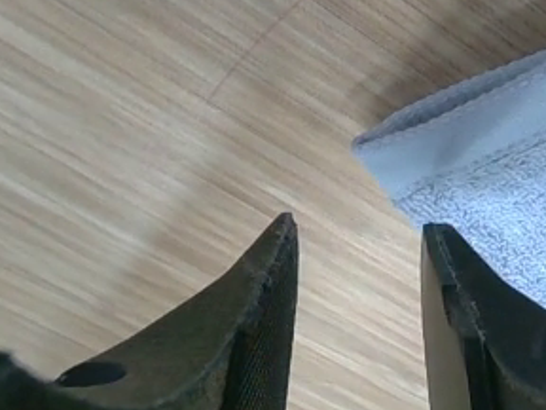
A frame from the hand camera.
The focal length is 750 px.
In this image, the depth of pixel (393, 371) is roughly nine inches.
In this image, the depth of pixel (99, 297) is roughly ten inches.
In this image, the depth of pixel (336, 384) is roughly ten inches.
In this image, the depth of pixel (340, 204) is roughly seven inches.
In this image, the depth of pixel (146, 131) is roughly seven inches.
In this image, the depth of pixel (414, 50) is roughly six inches.
